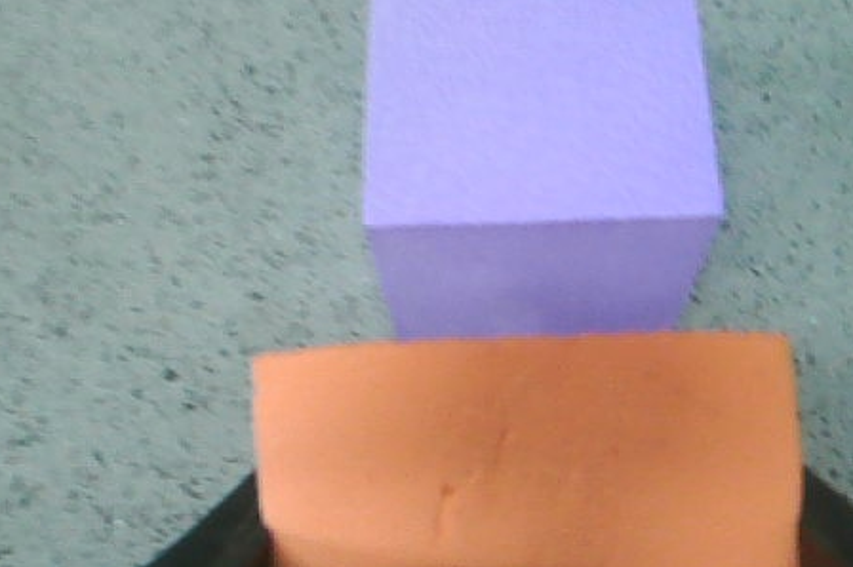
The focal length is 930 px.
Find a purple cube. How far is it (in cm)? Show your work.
Pixel: (541, 198)
Edges: (366, 143), (712, 134)
Span in the image = sqrt((712 - 366)**2 + (143 - 134)**2) = 346 px
Actual span ~ 5.9 cm
Depth = focal length * actual span / span in the image = 930 * 5.9 / 346 = 15.9 cm
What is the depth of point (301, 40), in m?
0.242
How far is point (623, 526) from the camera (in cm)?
9.6
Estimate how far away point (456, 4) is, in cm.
17.1
